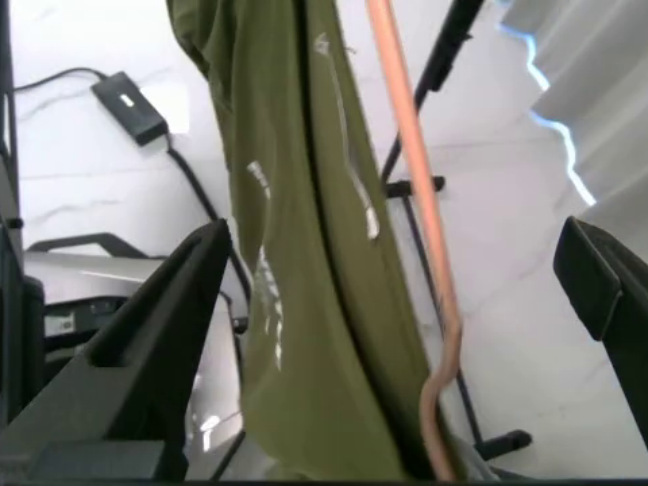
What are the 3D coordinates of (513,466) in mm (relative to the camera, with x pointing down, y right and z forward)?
(549, 466, 1024)

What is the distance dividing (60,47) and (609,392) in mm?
1826

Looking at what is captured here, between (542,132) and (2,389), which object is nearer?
(2,389)

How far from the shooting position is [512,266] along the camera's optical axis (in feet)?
4.011

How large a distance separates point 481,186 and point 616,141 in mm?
398

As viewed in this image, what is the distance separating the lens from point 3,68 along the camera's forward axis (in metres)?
0.452

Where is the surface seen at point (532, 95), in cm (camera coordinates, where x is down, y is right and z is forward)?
(-51.7, 72.8, 145.4)

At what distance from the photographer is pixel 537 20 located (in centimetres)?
146.8

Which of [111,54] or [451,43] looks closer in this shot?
[451,43]

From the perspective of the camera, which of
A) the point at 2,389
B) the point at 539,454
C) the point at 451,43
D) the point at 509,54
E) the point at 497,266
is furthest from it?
the point at 509,54

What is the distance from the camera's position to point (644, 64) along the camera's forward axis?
3.500ft

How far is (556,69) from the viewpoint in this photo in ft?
4.529

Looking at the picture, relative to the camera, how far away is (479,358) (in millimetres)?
1120

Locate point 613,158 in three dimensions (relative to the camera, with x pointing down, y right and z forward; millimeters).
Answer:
(-248, 850, 1200)

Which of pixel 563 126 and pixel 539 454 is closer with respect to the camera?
pixel 539 454

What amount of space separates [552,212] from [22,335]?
1341 millimetres

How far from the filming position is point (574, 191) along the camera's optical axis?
133.6 cm

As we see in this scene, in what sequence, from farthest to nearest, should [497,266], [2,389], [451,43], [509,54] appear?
[509,54] → [497,266] → [451,43] → [2,389]

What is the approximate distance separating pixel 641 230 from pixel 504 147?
0.470m

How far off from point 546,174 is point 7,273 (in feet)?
4.575

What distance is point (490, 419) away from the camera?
1.065 metres

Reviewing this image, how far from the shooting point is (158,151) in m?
1.231

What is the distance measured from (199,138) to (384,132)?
54.3 cm
